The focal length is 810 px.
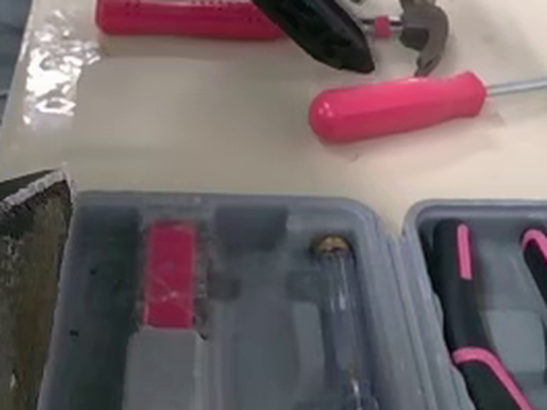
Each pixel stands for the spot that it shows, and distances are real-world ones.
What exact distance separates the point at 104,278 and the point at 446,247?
0.394ft

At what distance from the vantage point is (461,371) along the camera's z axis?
258mm

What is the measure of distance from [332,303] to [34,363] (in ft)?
0.653

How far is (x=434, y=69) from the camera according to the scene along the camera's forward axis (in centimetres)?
39.4

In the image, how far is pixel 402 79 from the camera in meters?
0.391

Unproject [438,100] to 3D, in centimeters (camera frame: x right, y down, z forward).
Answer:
(7.4, -4.7, 36.0)

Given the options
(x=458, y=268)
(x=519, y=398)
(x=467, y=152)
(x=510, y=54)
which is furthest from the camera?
(x=510, y=54)

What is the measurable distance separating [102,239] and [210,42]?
14.6 cm

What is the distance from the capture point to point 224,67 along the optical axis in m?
0.386

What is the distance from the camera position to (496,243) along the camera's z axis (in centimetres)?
29.7

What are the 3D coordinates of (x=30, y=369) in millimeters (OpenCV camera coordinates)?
(-25, 17, 85)

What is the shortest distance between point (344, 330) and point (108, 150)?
0.131 m

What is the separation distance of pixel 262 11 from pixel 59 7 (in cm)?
11.5

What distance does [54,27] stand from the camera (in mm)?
402

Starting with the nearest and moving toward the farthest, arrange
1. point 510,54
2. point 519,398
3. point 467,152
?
point 519,398 < point 467,152 < point 510,54

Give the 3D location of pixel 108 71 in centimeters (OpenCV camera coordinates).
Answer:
(-7.7, -6.3, 37.8)

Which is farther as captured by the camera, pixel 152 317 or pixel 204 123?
pixel 204 123

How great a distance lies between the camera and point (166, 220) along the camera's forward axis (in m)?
0.294

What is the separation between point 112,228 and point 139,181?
0.119 feet

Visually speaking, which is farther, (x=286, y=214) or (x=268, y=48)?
(x=268, y=48)

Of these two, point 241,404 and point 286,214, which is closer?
point 241,404

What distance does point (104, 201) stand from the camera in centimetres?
29.3

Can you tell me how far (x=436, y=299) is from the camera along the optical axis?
0.912 feet
